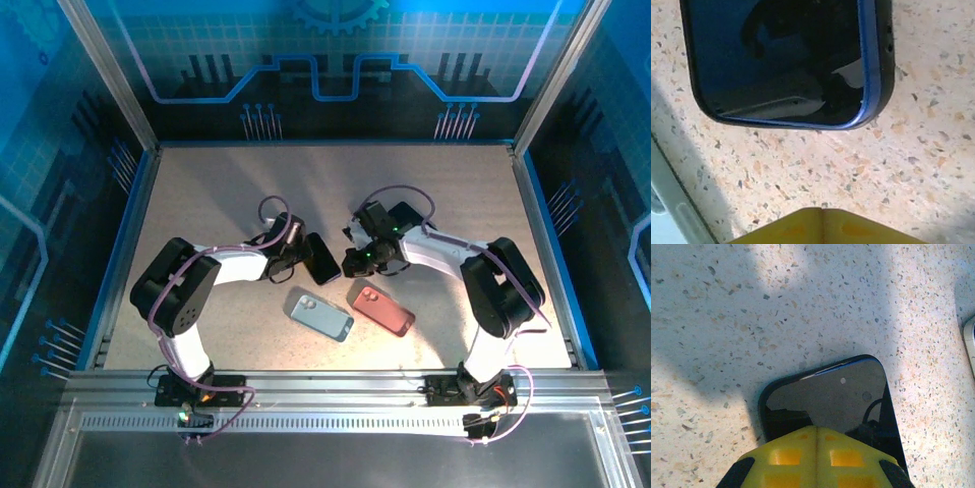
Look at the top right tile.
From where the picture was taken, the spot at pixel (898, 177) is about 0.130 m away.
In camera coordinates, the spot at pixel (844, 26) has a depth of 0.115 m.
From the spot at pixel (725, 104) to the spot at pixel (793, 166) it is 0.032 m.
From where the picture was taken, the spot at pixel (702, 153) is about 0.170 m away.
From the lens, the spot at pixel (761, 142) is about 0.153 m away.
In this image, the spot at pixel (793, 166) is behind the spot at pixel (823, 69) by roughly 0.027 m.
